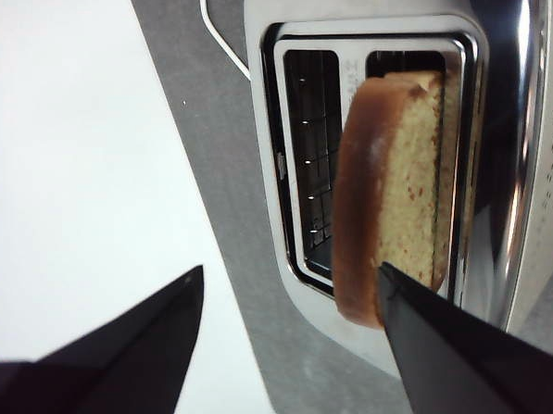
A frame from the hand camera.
Compute the distance along the gripper's forward axis from the finger tips to the toaster located at (499, 30). Report lengths in mm. No need to be exact. Leave out the unit. Answer: 42
What distance is the bread located at (386, 195) from the robot's fingertips in mm? No need to be exact. Leave out the unit. Answer: 47
in gripper frame, up/down to the toaster located at (499, 30) in mm? No need to be exact. Leave out the unit. Use signs: + is down. Answer: -73
